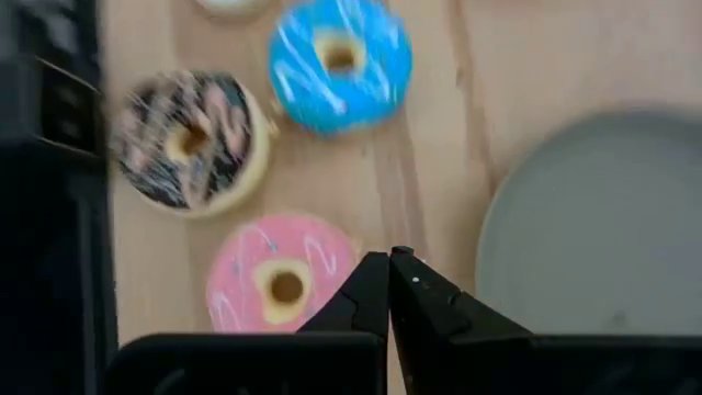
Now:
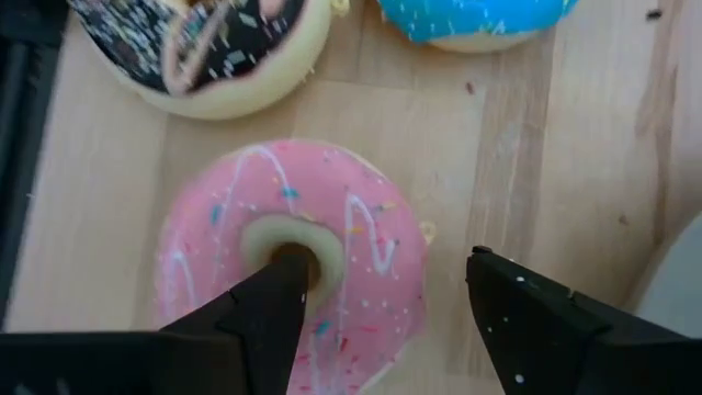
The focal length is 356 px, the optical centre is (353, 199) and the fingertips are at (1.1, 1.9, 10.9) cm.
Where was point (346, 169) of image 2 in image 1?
[300, 224]
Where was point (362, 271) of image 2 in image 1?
[321, 276]
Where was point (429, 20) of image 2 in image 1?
[323, 127]
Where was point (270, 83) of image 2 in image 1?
[245, 187]
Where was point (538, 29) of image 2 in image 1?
[385, 116]
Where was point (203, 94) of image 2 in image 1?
[210, 204]
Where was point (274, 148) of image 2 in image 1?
[258, 224]
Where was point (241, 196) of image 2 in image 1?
[247, 256]
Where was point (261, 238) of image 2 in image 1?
[264, 276]
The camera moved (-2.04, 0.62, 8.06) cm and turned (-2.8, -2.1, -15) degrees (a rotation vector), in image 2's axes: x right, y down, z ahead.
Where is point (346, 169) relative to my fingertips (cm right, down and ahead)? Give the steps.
Match in image 1: (300, 224)
Lens distortion: small
Without the rotation = (300, 224) rotated by (2.8, 2.1, 15) degrees = (311, 194)
Parallax in x = 311 − 346 = -35 px
Pixels from centre = 311 − 353 = -42 px
Depth = (focal length × move right − pixels from centre × move ahead) / parallax = (356 × (-2.04) − (-42) × 8.06) / (-35) = (-726.24 − (-338.52)) / (-35) = -387.72 / (-35) = 11.1 cm
Right of the camera = (x − centre x) × depth / focal length = (346 − 353) × 11.1 / 356 = -0.2 cm
Down from the camera = (y − centre y) × depth / focal length = (169 − 199) × 11.1 / 356 = -0.9 cm
From the fingertips = (right, down, depth) − fingertips = (-0.2, -0.9, 11.1) − (1.1, 1.9, 10.9) = (-1.3, -2.8, 0.2) cm
Between the fingers? no
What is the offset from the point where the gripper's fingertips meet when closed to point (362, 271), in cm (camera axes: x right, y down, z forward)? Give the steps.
Match in image 1: (321, 276)
Lens distortion: small
Without the rotation = (321, 276) rotated by (2.8, 2.1, 15) degrees = (318, 249)
Parallax in x = 318 − 362 = -44 px
Pixels from centre = 318 − 353 = -35 px
Depth = (focal length × move right − pixels from centre × move ahead) / parallax = (356 × (-2.04) − (-35) × 8.06) / (-44) = (-726.24 − (-282.1)) / (-44) = -444.14 / (-44) = 10.1 cm
Right of the camera = (x − centre x) × depth / focal length = (362 − 353) × 10.1 / 356 = 0.3 cm
Down from the camera = (y − centre y) × depth / focal length = (271 − 199) × 10.1 / 356 = 2.0 cm
From the fingertips = (right, down, depth) − fingertips = (0.3, 2.0, 10.1) − (1.1, 1.9, 10.9) = (-0.8, 0.1, -0.8) cm
Between the fingers? yes
